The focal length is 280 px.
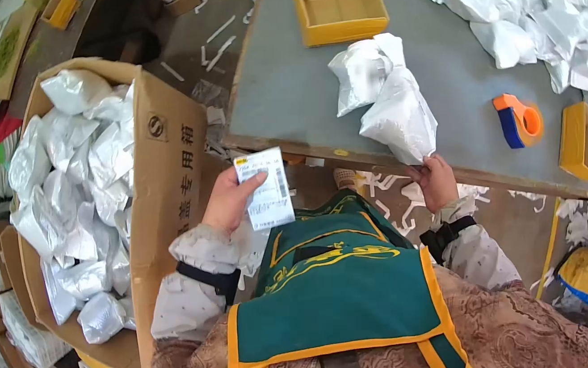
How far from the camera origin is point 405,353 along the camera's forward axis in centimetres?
15.8

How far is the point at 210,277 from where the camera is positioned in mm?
391

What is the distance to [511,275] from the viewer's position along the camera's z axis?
0.993 ft

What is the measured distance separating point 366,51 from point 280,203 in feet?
1.129

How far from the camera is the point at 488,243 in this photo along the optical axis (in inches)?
13.79

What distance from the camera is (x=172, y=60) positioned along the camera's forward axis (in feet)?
4.629

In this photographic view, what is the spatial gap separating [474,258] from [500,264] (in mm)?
47

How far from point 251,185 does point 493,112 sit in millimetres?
632

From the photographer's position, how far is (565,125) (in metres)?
0.518

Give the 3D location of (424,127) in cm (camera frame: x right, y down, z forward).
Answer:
(24.5, -10.7, 47.1)

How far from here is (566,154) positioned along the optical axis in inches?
20.89

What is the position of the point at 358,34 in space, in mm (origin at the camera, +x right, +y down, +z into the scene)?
(142, -353, 567)

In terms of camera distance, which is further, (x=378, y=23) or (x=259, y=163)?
(x=378, y=23)

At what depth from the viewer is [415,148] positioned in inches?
18.75

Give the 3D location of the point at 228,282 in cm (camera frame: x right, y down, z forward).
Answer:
(-11.0, 15.9, 41.7)

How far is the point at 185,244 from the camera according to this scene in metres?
0.380

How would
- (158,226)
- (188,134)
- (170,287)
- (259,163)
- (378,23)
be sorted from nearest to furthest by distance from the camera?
(170,287) → (259,163) → (158,226) → (378,23) → (188,134)

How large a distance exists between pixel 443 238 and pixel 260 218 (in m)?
0.328

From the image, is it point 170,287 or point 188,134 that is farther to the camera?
point 188,134

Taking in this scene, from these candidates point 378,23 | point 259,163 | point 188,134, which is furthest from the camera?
point 188,134

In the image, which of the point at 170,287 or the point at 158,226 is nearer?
the point at 170,287

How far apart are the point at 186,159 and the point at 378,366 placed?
0.600 metres

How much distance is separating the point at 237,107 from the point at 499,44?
67.9 centimetres
